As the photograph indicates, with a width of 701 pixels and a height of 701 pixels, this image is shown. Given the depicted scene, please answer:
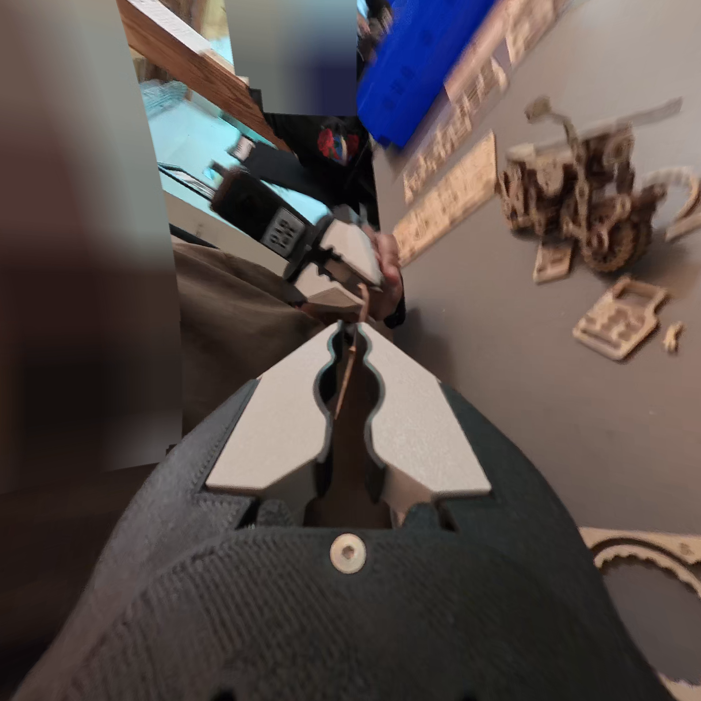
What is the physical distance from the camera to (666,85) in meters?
0.172

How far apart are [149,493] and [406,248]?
0.376 m

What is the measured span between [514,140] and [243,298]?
0.322 meters

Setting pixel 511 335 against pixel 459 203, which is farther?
pixel 459 203

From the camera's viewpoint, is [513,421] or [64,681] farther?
[513,421]

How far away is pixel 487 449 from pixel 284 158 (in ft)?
5.009

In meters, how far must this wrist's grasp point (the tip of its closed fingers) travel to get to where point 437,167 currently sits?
0.353

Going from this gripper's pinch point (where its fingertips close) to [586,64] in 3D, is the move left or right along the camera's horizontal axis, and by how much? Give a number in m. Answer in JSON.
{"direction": "right", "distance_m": 0.188}

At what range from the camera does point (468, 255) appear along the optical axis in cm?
27.2

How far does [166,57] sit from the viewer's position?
1463mm

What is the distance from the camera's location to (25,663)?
16.4 centimetres

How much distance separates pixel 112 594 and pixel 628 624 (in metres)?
0.165

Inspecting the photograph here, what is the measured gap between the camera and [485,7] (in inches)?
16.98

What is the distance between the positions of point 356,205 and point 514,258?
1127mm

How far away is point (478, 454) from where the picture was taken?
0.235ft

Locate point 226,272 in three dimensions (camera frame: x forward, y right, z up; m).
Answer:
(0.367, -0.155, 0.097)

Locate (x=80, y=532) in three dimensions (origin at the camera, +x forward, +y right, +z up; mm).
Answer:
(189, -174, -117)

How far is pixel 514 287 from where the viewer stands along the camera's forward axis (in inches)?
8.40

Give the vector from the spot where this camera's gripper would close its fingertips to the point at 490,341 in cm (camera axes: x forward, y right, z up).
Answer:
(6.1, 10.1, -0.8)

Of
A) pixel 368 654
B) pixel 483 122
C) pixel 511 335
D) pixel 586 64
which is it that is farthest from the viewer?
pixel 483 122

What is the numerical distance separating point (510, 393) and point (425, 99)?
0.559m

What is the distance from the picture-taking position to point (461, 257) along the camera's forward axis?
0.921 ft

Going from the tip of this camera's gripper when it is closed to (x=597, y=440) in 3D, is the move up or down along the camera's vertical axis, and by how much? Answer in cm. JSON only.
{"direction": "down", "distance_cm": 5.7}

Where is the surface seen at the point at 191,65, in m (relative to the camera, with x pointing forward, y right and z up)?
(1.480, -0.800, 1.434)

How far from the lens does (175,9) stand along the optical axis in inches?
164.15

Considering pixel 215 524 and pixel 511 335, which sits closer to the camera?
pixel 215 524

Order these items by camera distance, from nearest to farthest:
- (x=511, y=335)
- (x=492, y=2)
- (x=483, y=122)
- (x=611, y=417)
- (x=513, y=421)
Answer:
(x=611, y=417)
(x=513, y=421)
(x=511, y=335)
(x=483, y=122)
(x=492, y=2)
